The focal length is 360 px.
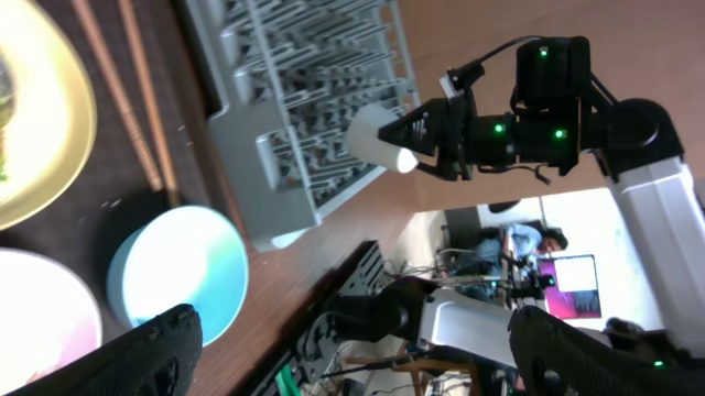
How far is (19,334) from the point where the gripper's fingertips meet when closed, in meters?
0.254

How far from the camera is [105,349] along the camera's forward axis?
0.069 metres

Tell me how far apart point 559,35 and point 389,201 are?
0.510 metres

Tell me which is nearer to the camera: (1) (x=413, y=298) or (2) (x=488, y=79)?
(1) (x=413, y=298)

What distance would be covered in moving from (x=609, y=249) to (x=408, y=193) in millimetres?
2879

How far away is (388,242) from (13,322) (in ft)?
2.054

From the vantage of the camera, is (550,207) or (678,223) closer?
(678,223)

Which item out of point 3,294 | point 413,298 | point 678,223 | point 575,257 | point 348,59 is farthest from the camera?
point 575,257

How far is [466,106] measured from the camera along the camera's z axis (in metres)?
0.400

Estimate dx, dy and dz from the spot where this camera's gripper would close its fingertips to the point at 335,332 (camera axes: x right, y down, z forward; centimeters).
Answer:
(-2.7, 15.5, 40.8)

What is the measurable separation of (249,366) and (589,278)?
3.384 m

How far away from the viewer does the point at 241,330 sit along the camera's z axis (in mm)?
396

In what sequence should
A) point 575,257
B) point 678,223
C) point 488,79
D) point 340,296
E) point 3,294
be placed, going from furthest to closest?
point 575,257 > point 488,79 > point 340,296 > point 678,223 > point 3,294

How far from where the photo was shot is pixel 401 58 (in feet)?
2.489

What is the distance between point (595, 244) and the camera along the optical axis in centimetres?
300.3

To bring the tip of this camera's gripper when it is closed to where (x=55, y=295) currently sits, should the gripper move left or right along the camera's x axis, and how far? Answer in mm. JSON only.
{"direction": "left", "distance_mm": 190}

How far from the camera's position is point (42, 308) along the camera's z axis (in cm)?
22.6

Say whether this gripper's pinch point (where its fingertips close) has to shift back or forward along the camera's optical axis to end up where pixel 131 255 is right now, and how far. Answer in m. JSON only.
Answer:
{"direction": "forward", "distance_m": 0.166}

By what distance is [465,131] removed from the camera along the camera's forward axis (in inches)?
15.36

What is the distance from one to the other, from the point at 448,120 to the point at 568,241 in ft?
10.639

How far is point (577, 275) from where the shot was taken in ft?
9.940

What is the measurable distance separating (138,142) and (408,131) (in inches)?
10.47

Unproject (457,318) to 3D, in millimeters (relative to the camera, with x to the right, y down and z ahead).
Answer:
(124, 145, 431)

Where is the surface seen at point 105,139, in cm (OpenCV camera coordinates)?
(-20.8, -5.0, 29.5)

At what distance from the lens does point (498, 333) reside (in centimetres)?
41.4

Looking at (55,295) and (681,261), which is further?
(681,261)

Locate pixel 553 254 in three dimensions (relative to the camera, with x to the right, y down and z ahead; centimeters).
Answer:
(173.6, 49.1, 311.2)
